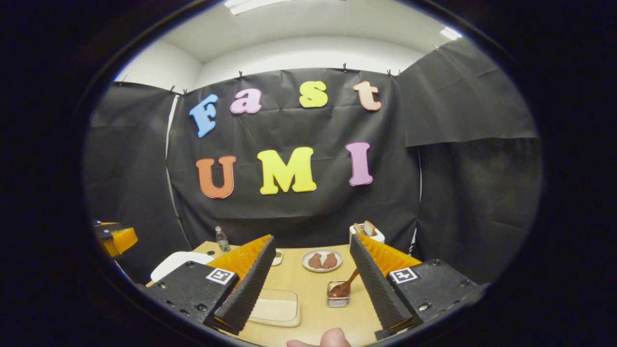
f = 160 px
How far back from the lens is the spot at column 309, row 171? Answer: 38.8 inches
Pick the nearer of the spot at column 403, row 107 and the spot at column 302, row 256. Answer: the spot at column 302, row 256
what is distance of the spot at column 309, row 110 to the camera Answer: 39.5 inches
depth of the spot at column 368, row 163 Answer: 38.8 inches
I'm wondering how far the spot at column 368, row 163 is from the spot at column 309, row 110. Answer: 23.0 inches
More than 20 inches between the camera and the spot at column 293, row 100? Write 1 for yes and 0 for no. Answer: 1
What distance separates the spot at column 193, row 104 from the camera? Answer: 34.4 inches
